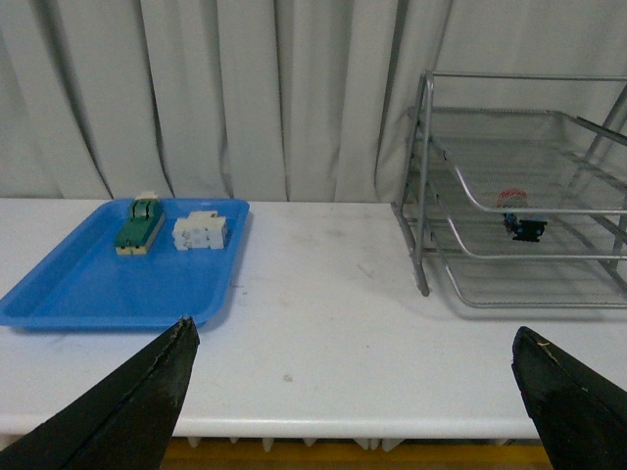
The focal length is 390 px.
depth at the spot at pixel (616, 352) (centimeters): 44.6
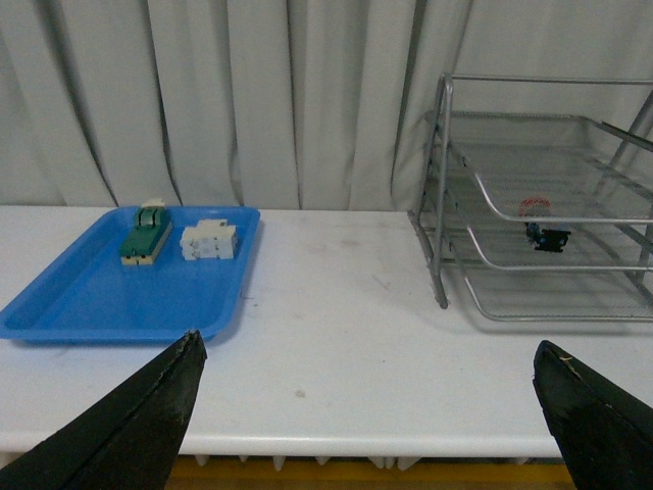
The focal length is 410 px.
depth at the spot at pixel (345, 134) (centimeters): 68.2
